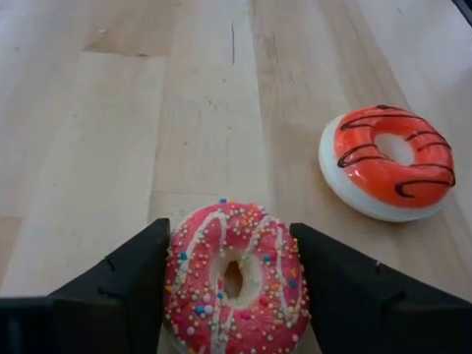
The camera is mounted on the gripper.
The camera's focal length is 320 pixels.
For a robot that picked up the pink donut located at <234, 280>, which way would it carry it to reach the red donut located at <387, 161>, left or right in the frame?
Right
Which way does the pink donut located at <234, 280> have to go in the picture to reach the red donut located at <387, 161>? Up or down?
Up
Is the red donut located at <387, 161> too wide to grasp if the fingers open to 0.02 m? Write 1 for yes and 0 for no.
1
